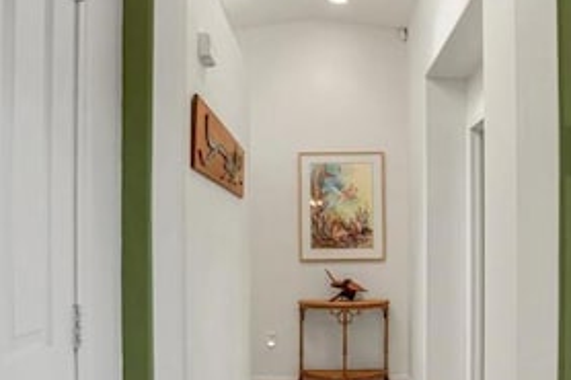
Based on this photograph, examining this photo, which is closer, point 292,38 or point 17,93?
point 17,93

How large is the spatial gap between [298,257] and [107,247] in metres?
3.96

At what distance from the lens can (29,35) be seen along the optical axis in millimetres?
1338

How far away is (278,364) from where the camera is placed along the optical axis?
5.44 meters

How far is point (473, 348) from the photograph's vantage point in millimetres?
4320

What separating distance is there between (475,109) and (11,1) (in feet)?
12.3

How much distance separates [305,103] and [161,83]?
12.7 feet

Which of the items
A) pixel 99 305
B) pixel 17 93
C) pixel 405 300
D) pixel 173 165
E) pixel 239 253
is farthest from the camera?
pixel 405 300

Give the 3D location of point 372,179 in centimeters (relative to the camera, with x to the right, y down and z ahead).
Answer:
(84, -8, 554)

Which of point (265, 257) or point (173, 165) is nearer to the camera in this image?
point (173, 165)

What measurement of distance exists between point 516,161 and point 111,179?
135 cm

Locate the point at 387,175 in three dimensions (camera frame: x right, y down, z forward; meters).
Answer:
(0.97, -0.12, 5.55)

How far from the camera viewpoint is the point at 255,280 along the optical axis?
18.3 ft

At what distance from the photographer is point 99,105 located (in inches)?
64.9

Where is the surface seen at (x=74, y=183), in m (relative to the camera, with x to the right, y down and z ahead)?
(-0.51, -0.01, 1.50)

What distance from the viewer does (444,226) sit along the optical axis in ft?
15.1

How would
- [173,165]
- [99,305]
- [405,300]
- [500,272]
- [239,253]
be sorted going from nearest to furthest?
[99,305] → [173,165] → [500,272] → [239,253] → [405,300]

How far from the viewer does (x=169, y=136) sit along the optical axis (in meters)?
1.94

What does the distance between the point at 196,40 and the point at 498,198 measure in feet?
4.99

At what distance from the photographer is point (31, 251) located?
129cm

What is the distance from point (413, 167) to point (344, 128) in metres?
0.81

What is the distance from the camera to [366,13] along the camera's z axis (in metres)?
5.44

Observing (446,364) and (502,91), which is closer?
(502,91)
